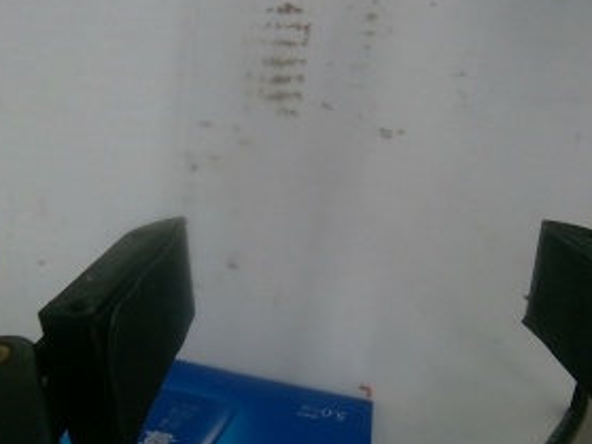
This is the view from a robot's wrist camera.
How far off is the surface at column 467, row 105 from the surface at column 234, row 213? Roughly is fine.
About 175 mm, straight-line.
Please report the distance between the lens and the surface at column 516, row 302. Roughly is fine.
312 mm from the camera.
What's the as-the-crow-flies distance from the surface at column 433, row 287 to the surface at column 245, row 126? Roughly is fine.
Somewhere around 173 mm.
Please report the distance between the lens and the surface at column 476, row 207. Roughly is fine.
The depth is 306 mm.
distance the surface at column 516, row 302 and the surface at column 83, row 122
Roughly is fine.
roughly 334 mm
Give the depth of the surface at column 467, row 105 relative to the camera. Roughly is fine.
The depth is 297 mm.
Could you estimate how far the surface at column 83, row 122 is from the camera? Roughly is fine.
About 341 mm from the camera.
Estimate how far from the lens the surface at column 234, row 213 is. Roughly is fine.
About 334 mm from the camera.
